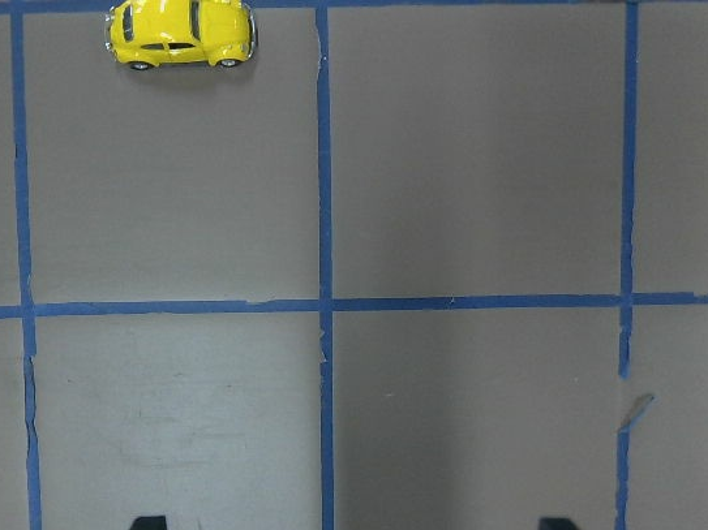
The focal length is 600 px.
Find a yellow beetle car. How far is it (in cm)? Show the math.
Position in the image: (150, 33)
Opposite edges: (106, 35), (256, 35)
Size in the image = 256 - 106 = 150 px
Real size ≈ 11.5 cm
Depth = focal length · real size / size in the image = 600 · 11.5 / 150 = 46.0 cm
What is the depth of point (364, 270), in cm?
48.8
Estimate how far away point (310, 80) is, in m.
0.481
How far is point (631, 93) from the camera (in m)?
0.480
